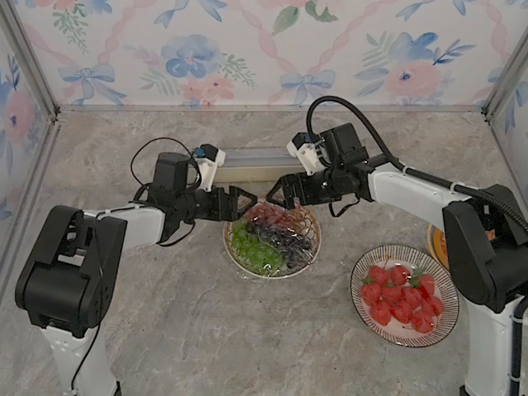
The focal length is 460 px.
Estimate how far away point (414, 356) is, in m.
0.841
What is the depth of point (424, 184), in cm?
65.0
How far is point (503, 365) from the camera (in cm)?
60.7
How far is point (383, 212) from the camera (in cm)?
103.8
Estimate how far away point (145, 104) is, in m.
1.262
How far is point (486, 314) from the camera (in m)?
0.574
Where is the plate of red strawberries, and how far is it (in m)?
(404, 295), 0.871 m
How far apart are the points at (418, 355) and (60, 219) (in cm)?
67.6
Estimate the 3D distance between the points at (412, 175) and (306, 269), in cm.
32.8
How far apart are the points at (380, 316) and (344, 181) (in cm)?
27.0
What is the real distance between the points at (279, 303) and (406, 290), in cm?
24.5
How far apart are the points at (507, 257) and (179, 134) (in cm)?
81.5
